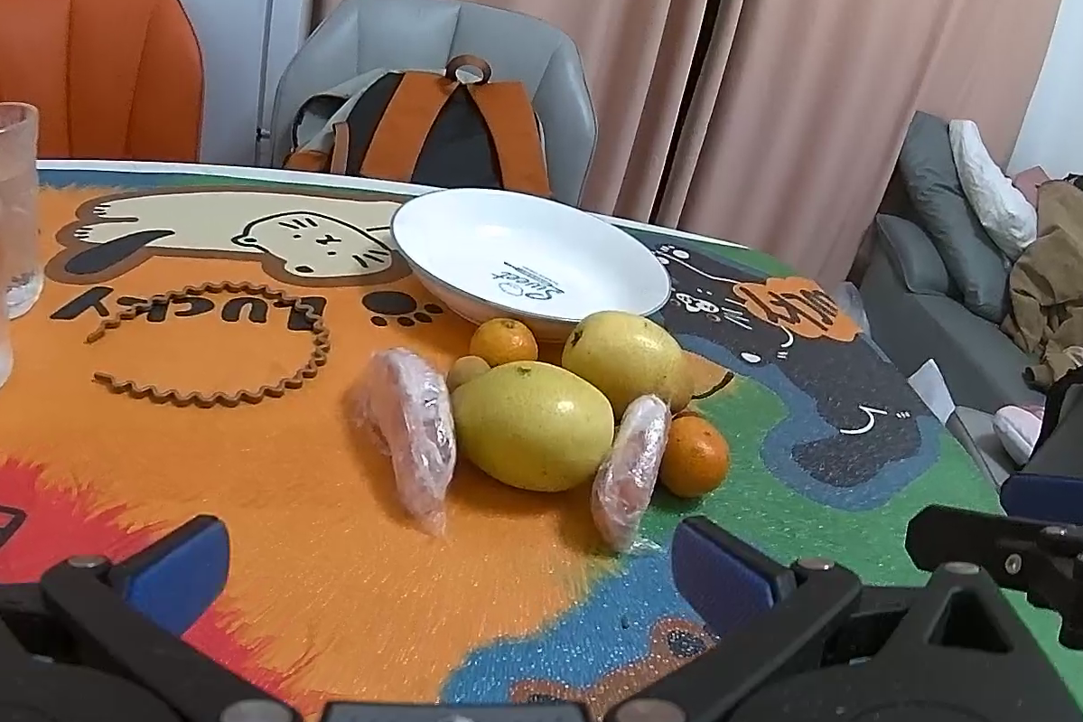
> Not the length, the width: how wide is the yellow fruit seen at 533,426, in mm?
roughly 76 mm
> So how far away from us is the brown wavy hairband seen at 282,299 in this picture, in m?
roughly 0.437 m
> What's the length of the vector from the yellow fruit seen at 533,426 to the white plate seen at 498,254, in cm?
roughly 25.3 cm
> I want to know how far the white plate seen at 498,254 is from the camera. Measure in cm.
roughly 53.6 cm
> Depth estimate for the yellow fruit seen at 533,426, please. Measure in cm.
roughly 31.1 cm
